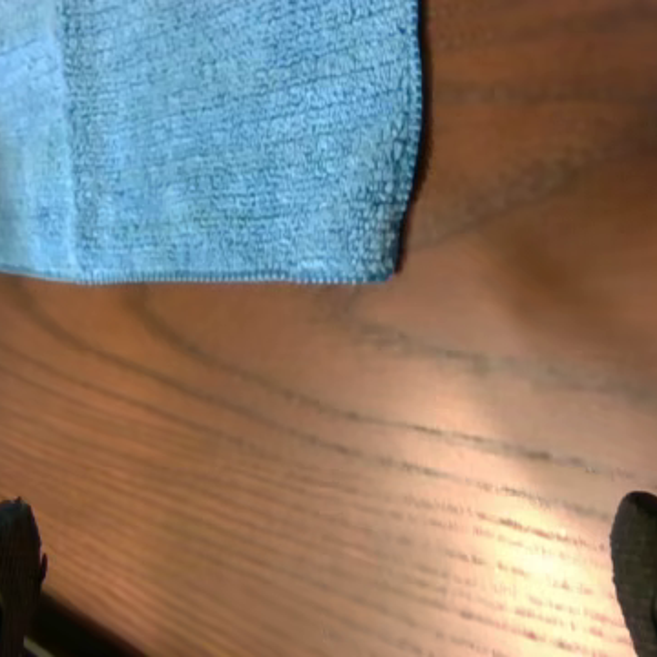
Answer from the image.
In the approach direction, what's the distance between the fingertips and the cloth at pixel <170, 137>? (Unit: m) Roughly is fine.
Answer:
0.15 metres
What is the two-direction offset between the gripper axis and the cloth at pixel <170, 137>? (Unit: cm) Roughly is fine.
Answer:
left 5 centimetres / up 4 centimetres
